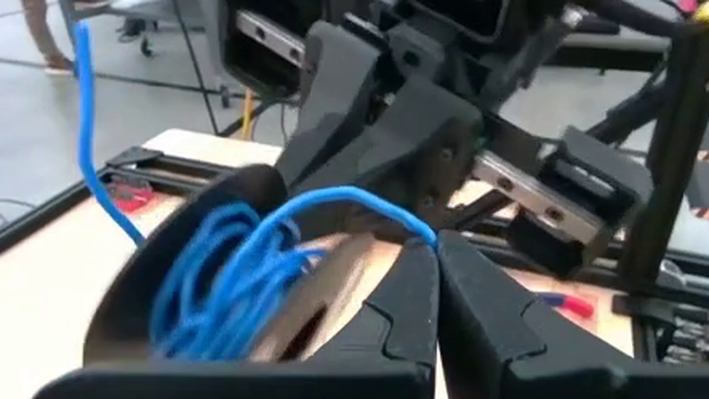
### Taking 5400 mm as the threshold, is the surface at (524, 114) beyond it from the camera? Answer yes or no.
No.

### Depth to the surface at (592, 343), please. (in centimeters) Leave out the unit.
6.2

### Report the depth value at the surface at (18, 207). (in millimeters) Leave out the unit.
2011

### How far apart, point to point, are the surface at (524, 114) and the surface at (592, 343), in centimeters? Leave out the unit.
273.1

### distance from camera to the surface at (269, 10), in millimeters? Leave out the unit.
219

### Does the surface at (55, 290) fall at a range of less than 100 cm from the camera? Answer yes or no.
Yes.

